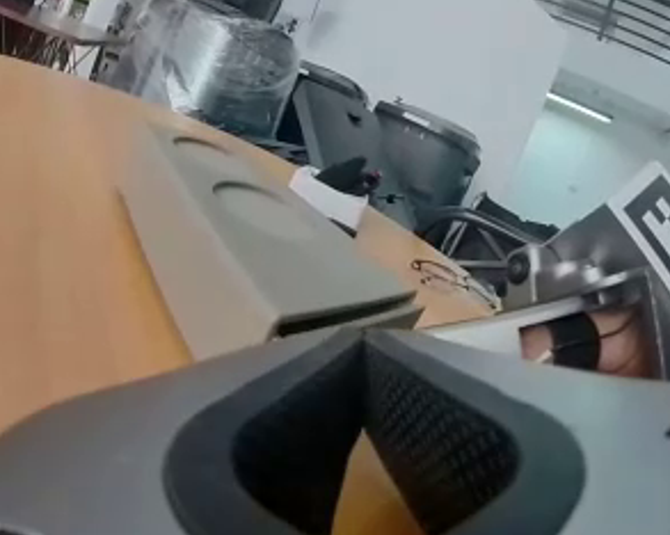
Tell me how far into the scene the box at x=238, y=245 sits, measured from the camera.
21.2 cm from the camera.
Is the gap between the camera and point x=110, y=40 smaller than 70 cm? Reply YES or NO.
NO
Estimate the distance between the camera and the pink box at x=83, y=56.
This image doesn't seem to have a pink box in it.
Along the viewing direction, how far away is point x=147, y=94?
Roughly 131.2 cm.
